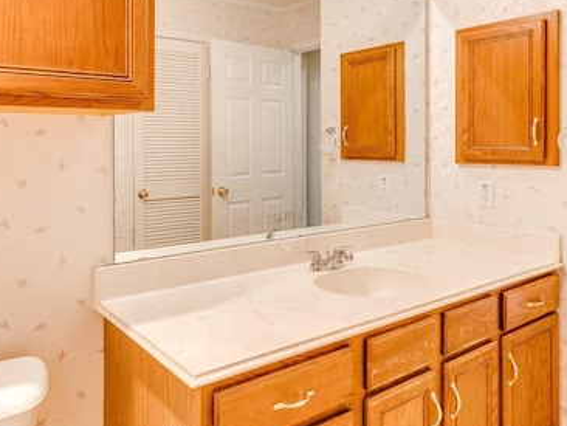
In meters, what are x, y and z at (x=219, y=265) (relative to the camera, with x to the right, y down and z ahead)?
(-0.22, 0.17, 1.71)

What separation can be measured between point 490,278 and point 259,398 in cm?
100

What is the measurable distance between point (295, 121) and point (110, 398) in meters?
1.13

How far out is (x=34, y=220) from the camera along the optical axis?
131 cm

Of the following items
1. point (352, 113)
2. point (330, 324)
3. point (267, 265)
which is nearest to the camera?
point (330, 324)

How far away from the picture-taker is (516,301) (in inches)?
76.6

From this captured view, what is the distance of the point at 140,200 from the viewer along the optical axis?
1.53m

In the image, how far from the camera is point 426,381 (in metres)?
1.60

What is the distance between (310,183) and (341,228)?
233 millimetres

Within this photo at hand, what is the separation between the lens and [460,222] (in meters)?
2.41

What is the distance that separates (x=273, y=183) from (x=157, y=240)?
1.70 feet

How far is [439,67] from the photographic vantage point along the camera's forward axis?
2400mm

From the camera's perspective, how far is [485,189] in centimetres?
232

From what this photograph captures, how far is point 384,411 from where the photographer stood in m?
1.48

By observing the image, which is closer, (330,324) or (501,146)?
(330,324)

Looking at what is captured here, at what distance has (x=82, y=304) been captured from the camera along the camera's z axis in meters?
1.42

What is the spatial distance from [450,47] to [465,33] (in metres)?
0.09

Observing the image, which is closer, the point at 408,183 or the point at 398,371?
the point at 398,371

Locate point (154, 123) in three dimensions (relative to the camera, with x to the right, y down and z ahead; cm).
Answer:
(-40, -28, 155)

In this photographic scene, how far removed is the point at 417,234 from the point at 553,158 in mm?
628

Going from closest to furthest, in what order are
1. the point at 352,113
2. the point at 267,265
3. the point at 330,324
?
the point at 330,324
the point at 267,265
the point at 352,113

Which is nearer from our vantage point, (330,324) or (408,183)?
(330,324)

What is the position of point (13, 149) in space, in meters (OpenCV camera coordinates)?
(-0.70, -0.16, 1.25)
